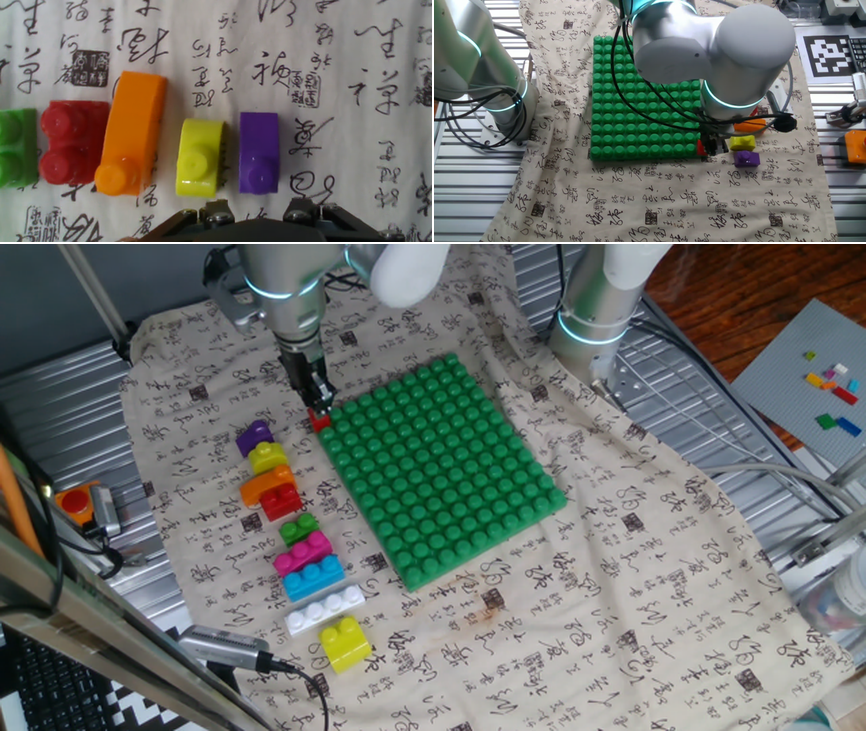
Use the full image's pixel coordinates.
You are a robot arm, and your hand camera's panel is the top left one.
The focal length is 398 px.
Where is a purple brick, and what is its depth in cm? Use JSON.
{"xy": [260, 152], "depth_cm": 30.6}
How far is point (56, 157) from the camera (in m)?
0.280
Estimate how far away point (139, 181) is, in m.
0.298
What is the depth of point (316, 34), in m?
0.347
